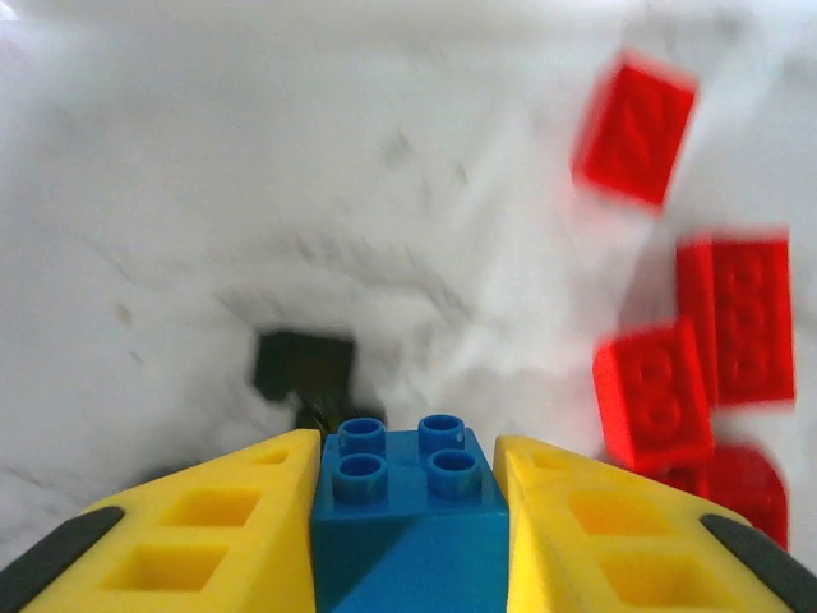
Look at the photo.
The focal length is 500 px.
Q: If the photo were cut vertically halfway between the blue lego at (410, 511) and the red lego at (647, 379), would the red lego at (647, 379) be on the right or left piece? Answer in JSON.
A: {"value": "right"}
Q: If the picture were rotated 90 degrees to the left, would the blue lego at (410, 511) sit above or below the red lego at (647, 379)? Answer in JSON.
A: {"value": "below"}
